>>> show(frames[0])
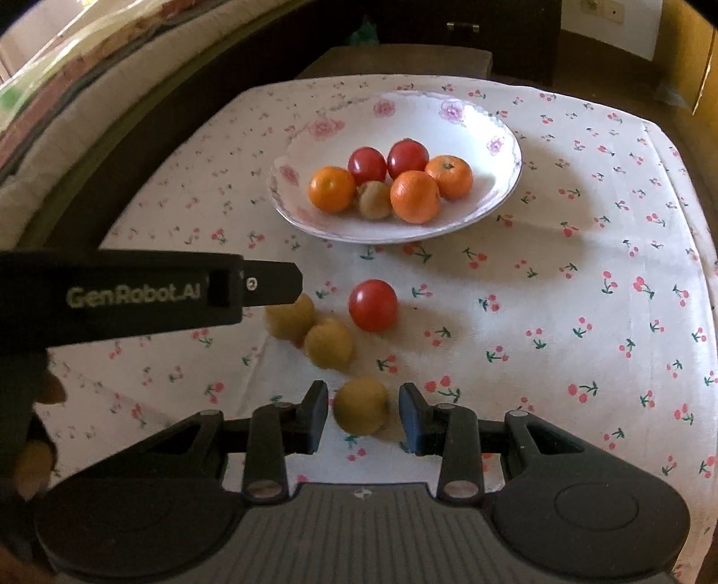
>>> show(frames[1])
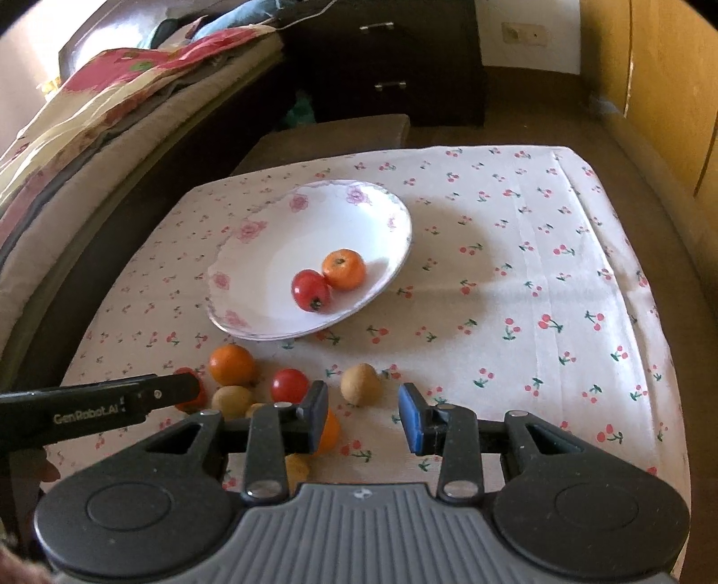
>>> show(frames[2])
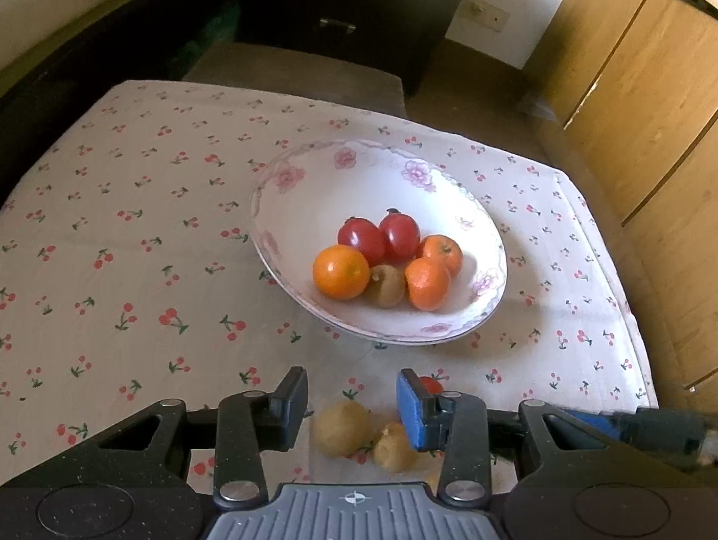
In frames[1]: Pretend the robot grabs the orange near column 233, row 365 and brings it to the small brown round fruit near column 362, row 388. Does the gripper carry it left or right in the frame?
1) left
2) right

2) right

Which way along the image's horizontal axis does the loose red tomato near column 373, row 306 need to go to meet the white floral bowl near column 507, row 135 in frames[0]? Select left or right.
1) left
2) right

2) right

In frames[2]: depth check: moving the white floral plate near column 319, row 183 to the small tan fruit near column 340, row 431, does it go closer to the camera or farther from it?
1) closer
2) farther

1) closer

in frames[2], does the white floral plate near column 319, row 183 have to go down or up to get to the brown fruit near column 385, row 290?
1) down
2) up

1) down

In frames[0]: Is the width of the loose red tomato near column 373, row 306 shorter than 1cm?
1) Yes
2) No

2) No

